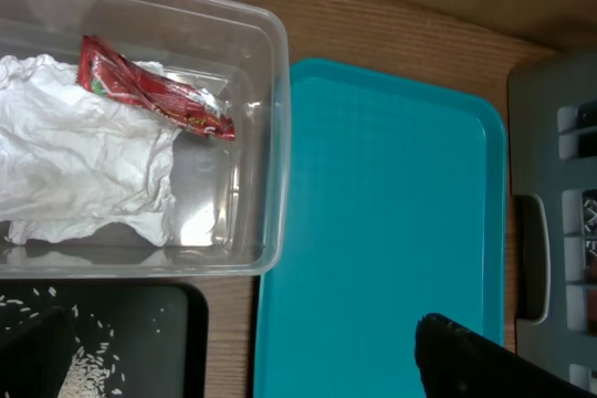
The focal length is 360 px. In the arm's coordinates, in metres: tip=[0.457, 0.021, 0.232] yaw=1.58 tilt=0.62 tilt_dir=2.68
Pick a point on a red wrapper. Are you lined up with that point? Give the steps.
Red wrapper: pixel (152, 90)
Going straight down, the gripper lands at: (170, 266)
Gap right in the image ≈ -0.017 m
Gap up in the image ≈ 0.140 m
Image right, in the arm's axes = (cos(yaw), sin(yaw)) = (cos(1.58), sin(1.58)) = (-0.009, 1.000)
Image up, in the arm's axes = (-sin(yaw), cos(yaw)) = (-1.000, -0.009)
Move = gap right * image right + gap up * image up = -0.017 * (-0.009, 1.000) + 0.140 * (-1.000, -0.009) = (-0.140, -0.018) m
Goal = tip + move = (0.457, 0.021) + (-0.140, -0.018) = (0.317, 0.003) m
Distance to move = sqrt((-0.140)^2 + (-0.018)^2) = 0.141 m
Lined up (within 0.02 m)? 0.141 >= 0.02, so no
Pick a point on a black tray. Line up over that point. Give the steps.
Black tray: pixel (168, 331)
Going straight down, the gripper lands at: (170, 266)
Gap right in the image ≈ 0.006 m
Gap up in the image ≈ -0.062 m
Image right, in the arm's axes = (cos(yaw), sin(yaw)) = (cos(1.58), sin(1.58)) = (-0.009, 1.000)
Image up, in the arm's axes = (-sin(yaw), cos(yaw)) = (-1.000, -0.009)
Move = gap right * image right + gap up * image up = 0.006 * (-0.009, 1.000) + (-0.062) * (-1.000, -0.009) = (0.062, 0.007) m
Goal = tip + move = (0.457, 0.021) + (0.062, 0.007) = (0.519, 0.028) m
Distance to move = sqrt(0.062^2 + 0.007^2) = 0.062 m
Lined up before the move (within 0.02 m)? 0.062 >= 0.02, so no
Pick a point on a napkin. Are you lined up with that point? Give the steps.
Napkin: pixel (81, 166)
Going straight down, the gripper lands at: (170, 266)
Gap right in the image ≈ -0.066 m
Gap up in the image ≈ 0.075 m
Image right, in the arm's axes = (cos(yaw), sin(yaw)) = (cos(1.58), sin(1.58)) = (-0.009, 1.000)
Image up, in the arm's axes = (-sin(yaw), cos(yaw)) = (-1.000, -0.009)
Move = gap right * image right + gap up * image up = -0.066 * (-0.009, 1.000) + 0.075 * (-1.000, -0.009) = (-0.074, -0.067) m
Goal = tip + move = (0.457, 0.021) + (-0.074, -0.067) = (0.383, -0.046) m
Distance to move = sqrt((-0.074)^2 + (-0.067)^2) = 0.100 m
Lined up (within 0.02 m)? 0.100 >= 0.02, so no
